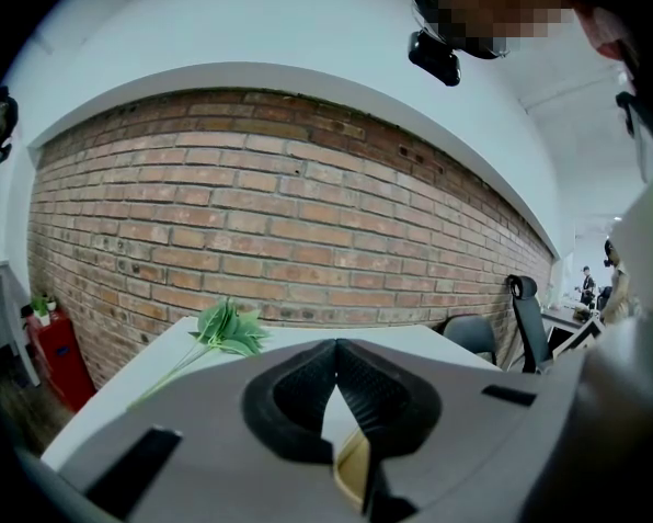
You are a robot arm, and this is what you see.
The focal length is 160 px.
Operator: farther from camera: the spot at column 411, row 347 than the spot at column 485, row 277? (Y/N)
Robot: N
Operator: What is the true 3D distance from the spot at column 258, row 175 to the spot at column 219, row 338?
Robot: Just about 39.4 cm.
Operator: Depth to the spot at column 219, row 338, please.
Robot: The camera is 26.1 cm from the spot at column 219, row 338.
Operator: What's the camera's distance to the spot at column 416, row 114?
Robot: Approximately 34.4 cm.
